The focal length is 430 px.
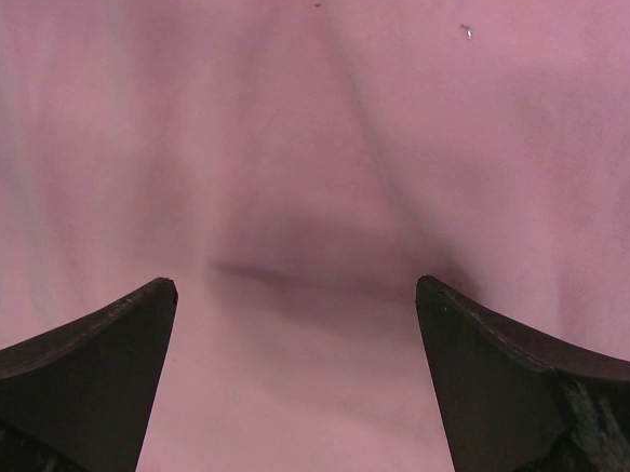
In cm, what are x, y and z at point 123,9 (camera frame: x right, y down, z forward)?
(-6.8, -8.1, 14.9)

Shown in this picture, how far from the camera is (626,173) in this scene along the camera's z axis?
13.1cm

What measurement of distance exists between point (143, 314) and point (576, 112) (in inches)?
5.61

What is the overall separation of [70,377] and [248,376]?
11.6cm

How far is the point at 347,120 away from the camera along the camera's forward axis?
5.68 inches

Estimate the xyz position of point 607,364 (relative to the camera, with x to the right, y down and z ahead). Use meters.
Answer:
(0.050, 0.022, 0.072)

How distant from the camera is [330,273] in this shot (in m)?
0.166

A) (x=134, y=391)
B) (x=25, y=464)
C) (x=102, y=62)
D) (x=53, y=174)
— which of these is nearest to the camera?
(x=25, y=464)

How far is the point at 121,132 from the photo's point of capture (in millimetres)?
165

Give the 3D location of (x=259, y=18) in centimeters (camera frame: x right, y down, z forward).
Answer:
(-1.8, -7.2, 14.0)

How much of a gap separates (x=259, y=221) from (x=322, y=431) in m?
0.103

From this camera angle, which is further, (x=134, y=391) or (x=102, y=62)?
(x=102, y=62)

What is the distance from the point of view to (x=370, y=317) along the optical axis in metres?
0.169

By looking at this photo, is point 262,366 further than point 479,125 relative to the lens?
Yes

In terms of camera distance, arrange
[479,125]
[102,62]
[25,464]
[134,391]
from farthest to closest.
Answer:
[102,62], [479,125], [134,391], [25,464]

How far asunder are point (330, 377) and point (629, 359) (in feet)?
0.366

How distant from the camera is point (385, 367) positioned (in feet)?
0.574

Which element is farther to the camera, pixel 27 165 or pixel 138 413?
pixel 27 165

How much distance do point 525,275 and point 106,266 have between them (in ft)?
0.565

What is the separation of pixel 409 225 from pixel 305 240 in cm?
3.9

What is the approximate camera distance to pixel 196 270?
0.589 feet

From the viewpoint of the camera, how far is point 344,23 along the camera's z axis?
0.134m

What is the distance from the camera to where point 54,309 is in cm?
20.6
